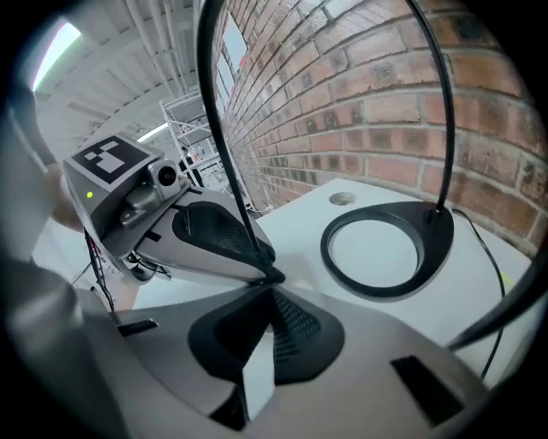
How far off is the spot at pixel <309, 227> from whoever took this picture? ~210 millimeters
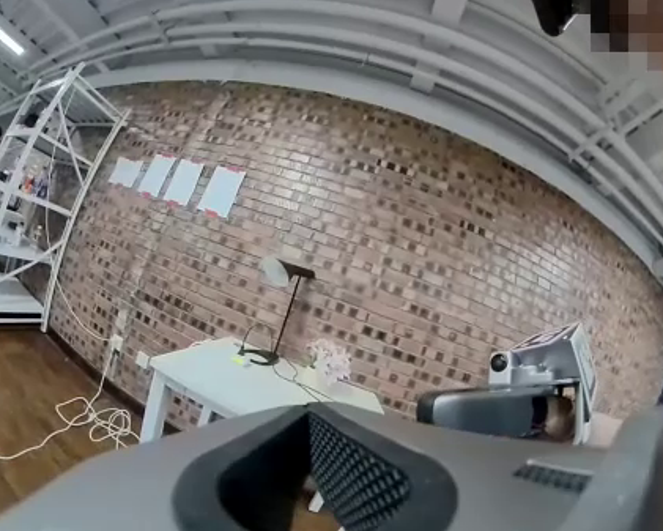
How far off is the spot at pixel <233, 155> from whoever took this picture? ~1281 millimeters
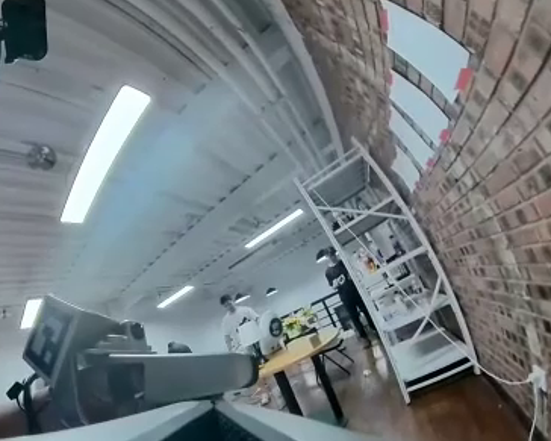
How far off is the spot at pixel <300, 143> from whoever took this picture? ~2542 millimeters
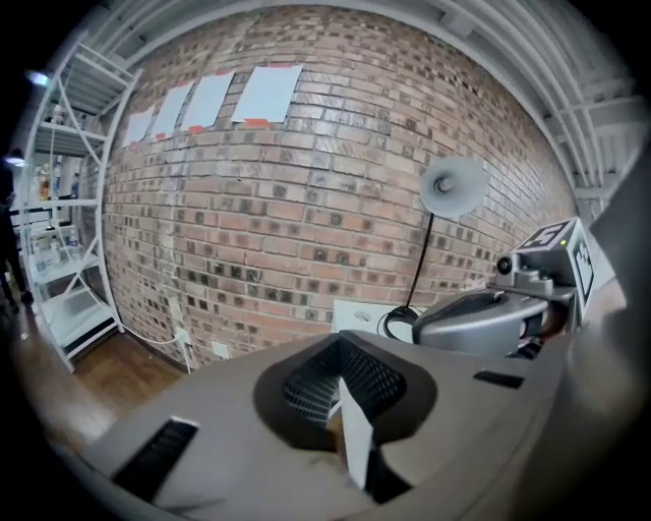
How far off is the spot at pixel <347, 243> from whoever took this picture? ~505 millimeters
